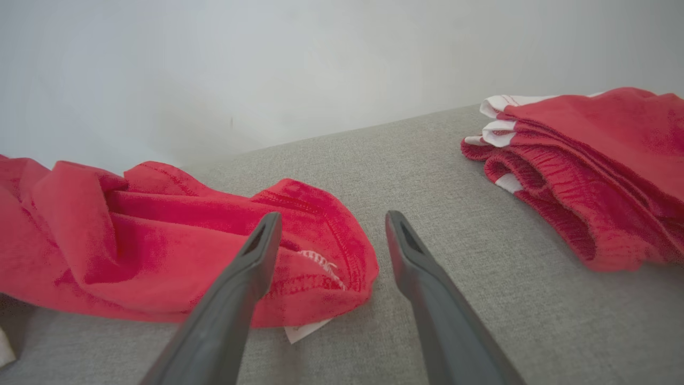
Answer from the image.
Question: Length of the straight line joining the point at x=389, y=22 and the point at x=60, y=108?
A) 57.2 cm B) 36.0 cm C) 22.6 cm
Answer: A

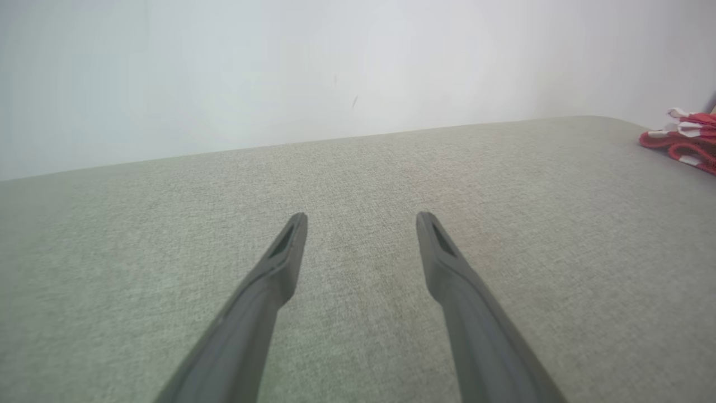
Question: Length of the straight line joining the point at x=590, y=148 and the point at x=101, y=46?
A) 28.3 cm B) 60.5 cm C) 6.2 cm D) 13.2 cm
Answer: B

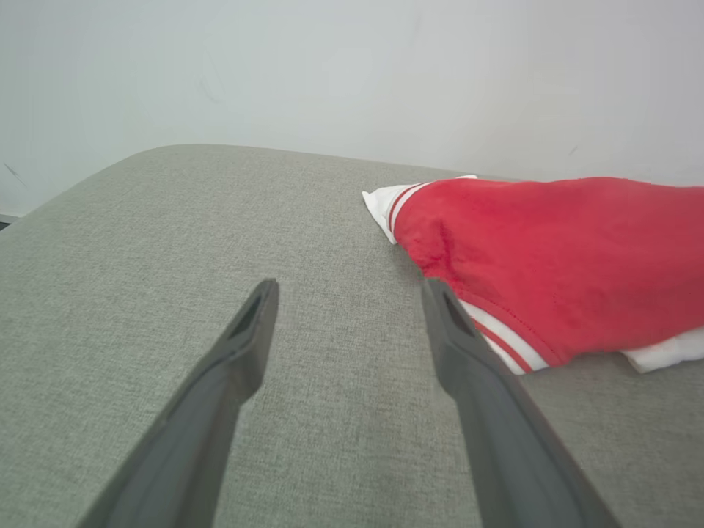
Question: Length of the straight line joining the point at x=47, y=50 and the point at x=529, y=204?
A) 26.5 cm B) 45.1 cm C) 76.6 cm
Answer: C

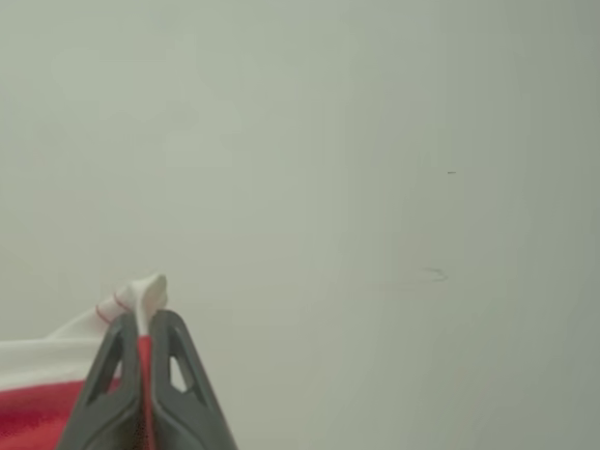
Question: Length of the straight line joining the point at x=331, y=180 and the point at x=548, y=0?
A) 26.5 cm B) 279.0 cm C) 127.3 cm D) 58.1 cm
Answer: A

